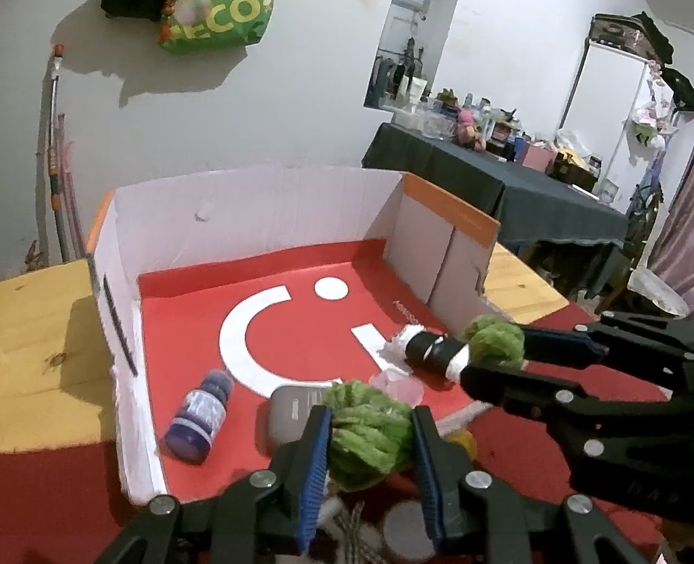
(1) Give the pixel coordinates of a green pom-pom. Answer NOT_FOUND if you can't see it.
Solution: (x=366, y=439)
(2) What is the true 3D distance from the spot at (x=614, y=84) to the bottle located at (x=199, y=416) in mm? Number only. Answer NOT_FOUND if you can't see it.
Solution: 2350
